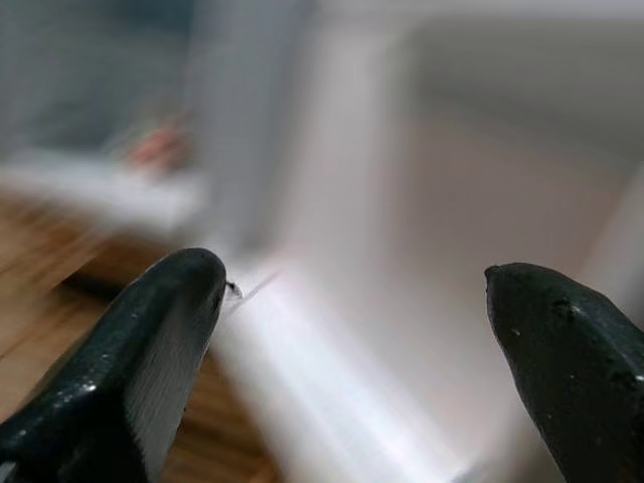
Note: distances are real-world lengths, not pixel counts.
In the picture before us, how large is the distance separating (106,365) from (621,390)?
0.074 m

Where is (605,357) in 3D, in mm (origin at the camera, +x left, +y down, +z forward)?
(-43, 18, 62)

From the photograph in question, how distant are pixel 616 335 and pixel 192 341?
0.075 meters

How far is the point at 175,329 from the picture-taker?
2.79 inches

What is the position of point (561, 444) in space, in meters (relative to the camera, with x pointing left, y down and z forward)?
(-0.044, 0.038, 0.075)

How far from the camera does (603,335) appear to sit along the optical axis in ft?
0.211

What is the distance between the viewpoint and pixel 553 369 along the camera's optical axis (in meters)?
0.075

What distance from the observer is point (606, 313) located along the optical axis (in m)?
0.069

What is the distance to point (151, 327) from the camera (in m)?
0.064

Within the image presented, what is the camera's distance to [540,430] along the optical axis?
82mm

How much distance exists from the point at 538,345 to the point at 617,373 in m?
0.019

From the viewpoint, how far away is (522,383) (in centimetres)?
8.7

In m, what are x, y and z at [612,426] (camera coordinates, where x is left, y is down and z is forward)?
(-0.044, 0.029, 0.062)

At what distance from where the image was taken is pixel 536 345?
0.080 metres

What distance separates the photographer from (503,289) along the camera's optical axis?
9.3cm

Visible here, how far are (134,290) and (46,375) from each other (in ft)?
0.061

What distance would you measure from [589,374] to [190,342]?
0.071m
